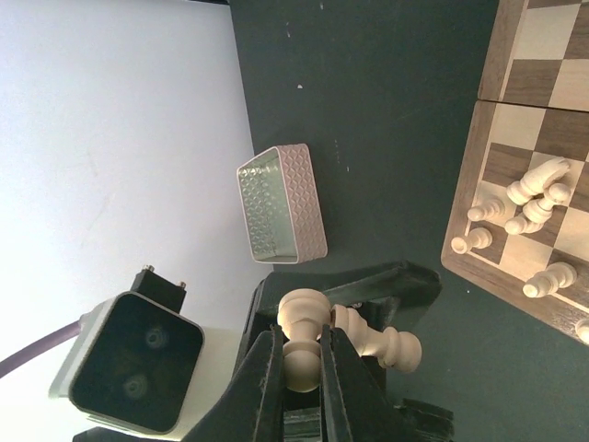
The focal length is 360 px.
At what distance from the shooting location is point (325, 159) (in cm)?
49.6

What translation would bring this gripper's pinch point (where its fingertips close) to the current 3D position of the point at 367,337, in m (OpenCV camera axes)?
(0.029, 0.014, 0.052)

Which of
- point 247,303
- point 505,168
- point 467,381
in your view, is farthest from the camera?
point 247,303

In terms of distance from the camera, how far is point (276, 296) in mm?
155

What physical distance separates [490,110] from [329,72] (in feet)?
0.802

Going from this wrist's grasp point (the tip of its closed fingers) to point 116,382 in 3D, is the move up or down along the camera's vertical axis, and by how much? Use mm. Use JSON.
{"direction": "down", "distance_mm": 25}

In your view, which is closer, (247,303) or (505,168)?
(505,168)

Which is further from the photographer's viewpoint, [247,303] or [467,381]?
[247,303]

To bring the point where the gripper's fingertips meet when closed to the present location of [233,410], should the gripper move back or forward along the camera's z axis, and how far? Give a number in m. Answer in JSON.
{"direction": "back", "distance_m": 0.040}

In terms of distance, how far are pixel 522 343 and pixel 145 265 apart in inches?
23.28

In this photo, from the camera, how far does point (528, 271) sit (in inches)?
10.21

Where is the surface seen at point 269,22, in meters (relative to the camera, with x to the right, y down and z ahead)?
(-0.034, -0.316, 0.567)

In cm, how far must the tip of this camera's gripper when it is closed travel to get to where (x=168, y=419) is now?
7.6

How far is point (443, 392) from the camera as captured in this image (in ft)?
1.250

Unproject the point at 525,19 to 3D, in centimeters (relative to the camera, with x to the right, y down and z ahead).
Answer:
(15.3, -13.2, 23.3)

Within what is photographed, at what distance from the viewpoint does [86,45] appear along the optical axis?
2.062 feet

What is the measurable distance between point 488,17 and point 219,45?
59.5 cm

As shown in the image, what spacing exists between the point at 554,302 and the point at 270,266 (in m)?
0.582

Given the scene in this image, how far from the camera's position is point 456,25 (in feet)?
0.981

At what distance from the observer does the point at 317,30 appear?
46.3 cm

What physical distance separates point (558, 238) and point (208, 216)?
1.952 ft

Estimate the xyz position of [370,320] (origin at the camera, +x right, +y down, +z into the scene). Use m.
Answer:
(0.035, 0.044, 0.160)

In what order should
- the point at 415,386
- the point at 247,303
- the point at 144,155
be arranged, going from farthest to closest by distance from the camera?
the point at 247,303 → the point at 144,155 → the point at 415,386

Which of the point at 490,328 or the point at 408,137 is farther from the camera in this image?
the point at 408,137

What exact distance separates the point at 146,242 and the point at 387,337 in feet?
1.983

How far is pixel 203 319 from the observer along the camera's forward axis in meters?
0.715

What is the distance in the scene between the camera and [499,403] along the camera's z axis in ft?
1.060
